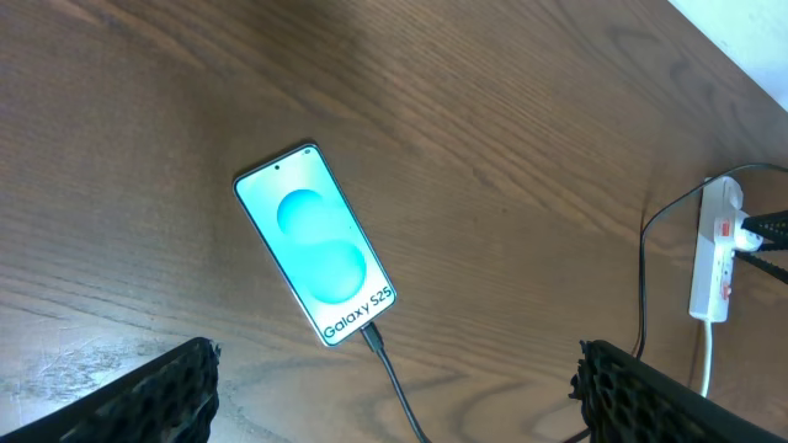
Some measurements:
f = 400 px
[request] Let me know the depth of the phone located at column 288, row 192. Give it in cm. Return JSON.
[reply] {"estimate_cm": 29.3}
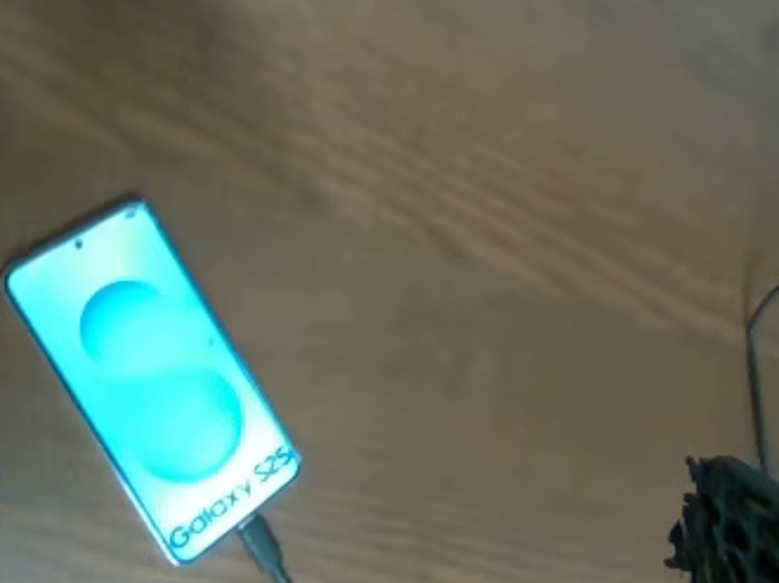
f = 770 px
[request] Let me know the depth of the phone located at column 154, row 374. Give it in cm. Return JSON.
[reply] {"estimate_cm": 32.7}
